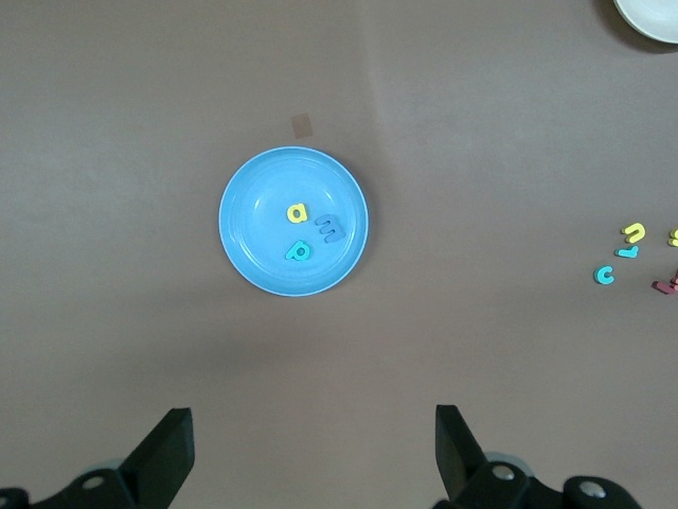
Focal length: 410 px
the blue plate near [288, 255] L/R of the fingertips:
Left
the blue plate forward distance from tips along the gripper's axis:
40cm
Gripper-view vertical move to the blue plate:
Up
